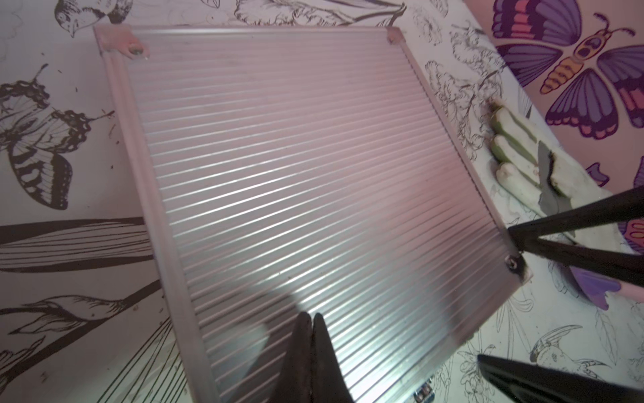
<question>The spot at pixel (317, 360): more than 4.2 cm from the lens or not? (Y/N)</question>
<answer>Y</answer>
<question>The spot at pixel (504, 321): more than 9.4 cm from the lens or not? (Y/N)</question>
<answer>Y</answer>
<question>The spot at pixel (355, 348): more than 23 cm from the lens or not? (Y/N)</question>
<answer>N</answer>
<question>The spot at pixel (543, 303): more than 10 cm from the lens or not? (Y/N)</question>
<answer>Y</answer>
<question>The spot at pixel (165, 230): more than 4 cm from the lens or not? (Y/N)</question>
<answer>Y</answer>
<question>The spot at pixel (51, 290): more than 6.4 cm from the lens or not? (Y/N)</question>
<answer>Y</answer>
